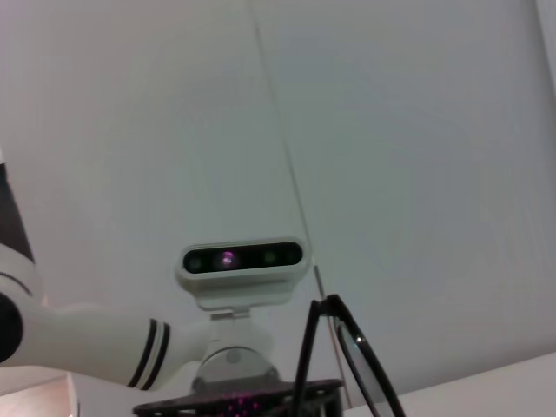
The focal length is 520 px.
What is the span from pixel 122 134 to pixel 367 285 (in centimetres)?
42.7

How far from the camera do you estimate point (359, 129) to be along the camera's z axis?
0.78 metres

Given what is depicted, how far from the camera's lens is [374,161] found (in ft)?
2.56

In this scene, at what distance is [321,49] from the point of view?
2.495 feet

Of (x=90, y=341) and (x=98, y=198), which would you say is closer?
(x=90, y=341)

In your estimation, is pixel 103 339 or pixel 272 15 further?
pixel 272 15

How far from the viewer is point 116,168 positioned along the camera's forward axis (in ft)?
2.52

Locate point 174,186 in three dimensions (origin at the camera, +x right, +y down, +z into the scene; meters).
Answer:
(-0.161, -0.035, 0.774)

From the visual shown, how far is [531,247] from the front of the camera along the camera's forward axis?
2.643ft

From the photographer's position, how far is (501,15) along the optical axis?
2.497 ft

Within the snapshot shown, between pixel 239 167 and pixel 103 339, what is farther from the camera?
pixel 239 167

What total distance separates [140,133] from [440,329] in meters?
0.54

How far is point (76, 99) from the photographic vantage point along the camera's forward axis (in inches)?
29.94

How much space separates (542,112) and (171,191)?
0.56 m

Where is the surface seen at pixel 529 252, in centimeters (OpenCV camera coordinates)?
(37.3, 6.5, 80.6)

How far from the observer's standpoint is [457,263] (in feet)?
2.64

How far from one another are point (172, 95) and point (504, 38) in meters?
0.48

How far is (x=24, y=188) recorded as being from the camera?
76.7cm

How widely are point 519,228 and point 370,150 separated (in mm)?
257

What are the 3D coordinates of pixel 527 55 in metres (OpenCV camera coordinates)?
(0.353, -0.224, 0.770)

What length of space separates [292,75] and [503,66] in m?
0.31
